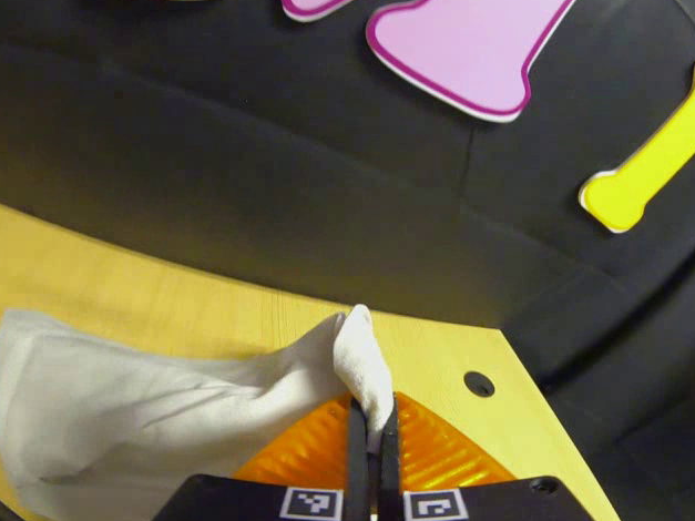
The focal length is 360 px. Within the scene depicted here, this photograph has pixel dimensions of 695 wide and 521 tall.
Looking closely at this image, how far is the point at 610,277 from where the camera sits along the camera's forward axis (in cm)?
47.7

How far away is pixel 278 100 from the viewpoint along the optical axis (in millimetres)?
229

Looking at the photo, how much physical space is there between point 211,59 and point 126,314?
0.268 metres

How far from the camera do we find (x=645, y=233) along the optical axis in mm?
405

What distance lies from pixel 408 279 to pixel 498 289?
14.2cm

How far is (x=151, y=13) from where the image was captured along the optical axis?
15.6 centimetres

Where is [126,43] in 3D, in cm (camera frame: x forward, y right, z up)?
(16.8, -16.2, 16.7)

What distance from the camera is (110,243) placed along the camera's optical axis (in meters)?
0.335

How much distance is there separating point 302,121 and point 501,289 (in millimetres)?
367

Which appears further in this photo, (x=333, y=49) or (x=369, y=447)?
(x=333, y=49)

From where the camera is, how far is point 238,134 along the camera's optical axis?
0.808 feet

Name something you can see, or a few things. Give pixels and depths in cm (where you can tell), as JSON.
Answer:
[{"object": "white trousers", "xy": [136, 415], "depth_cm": 19.4}, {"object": "wooden table", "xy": [3, 271]}]

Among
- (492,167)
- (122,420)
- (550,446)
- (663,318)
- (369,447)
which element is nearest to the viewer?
(369,447)

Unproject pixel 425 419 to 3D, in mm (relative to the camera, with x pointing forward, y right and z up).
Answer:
(111, 26, -64)

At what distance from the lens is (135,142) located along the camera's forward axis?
0.233 meters

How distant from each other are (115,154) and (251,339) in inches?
9.29

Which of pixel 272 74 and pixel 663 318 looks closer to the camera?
pixel 272 74

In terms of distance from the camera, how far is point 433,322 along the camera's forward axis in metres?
0.511
